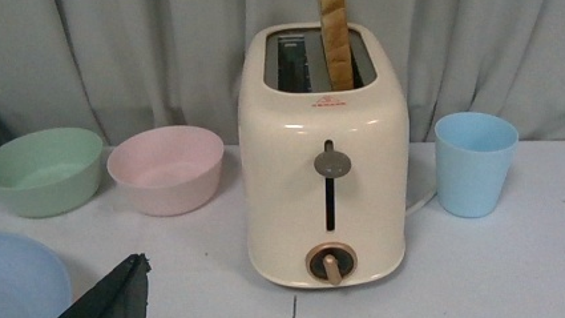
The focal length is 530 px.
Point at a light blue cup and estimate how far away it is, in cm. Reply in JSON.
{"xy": [492, 137], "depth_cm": 51.4}
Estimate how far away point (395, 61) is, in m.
0.545
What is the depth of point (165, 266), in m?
0.463
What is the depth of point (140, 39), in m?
0.536
